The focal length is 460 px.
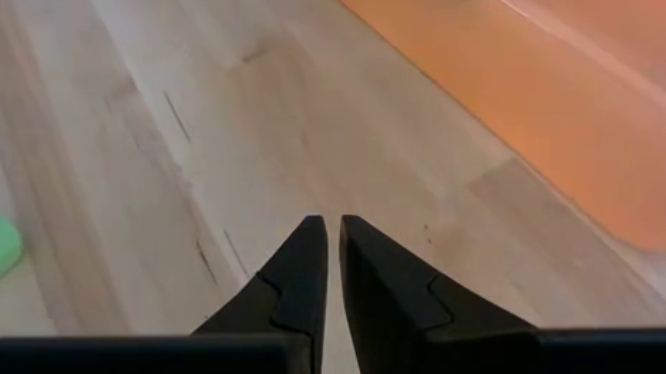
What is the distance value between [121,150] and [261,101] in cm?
7.3

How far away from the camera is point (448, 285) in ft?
0.239

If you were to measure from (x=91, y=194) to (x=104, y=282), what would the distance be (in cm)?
4.5

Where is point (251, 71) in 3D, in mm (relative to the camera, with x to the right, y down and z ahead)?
(-44, -62, 247)

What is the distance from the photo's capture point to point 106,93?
0.790 feet

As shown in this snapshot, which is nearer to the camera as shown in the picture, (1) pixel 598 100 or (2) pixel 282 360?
(2) pixel 282 360

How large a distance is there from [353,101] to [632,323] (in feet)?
0.478

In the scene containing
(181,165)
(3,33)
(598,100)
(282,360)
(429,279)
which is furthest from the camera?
(3,33)

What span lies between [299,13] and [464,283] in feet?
0.582

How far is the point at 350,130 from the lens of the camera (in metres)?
0.226

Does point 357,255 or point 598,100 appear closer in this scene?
point 357,255

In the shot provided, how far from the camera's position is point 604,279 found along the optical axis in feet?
0.615

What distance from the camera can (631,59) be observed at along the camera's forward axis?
247mm

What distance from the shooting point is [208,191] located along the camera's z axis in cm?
20.9

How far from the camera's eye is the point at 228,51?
0.255 m

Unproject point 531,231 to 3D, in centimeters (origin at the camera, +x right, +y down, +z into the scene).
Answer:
(8.1, 1.8, 19.8)

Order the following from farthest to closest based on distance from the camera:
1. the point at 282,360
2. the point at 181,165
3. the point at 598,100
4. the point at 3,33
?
the point at 3,33 > the point at 181,165 > the point at 598,100 > the point at 282,360

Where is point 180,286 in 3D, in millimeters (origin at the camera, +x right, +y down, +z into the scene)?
(-62, 40, 186)

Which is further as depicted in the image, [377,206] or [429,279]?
[377,206]

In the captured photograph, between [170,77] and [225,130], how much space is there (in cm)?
5.1

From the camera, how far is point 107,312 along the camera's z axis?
18.1 centimetres

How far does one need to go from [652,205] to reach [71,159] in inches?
9.64

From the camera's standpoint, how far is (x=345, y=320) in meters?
0.180
